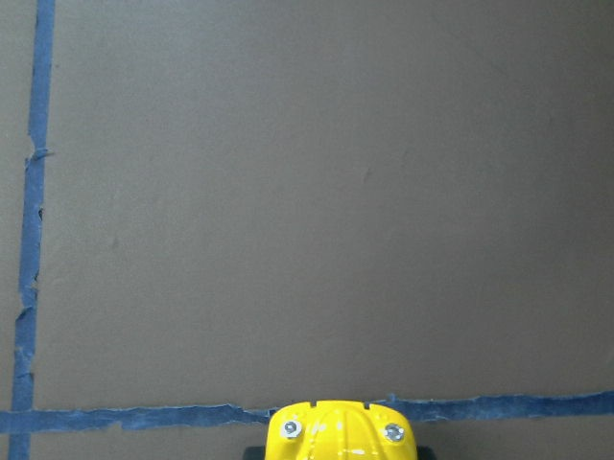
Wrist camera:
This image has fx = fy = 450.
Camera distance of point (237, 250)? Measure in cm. 21.0 cm
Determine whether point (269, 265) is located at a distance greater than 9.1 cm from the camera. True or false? true
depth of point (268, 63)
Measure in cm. 22.7 cm
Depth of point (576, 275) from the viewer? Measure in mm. 199 mm
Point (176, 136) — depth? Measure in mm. 223 mm
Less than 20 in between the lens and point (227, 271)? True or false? true
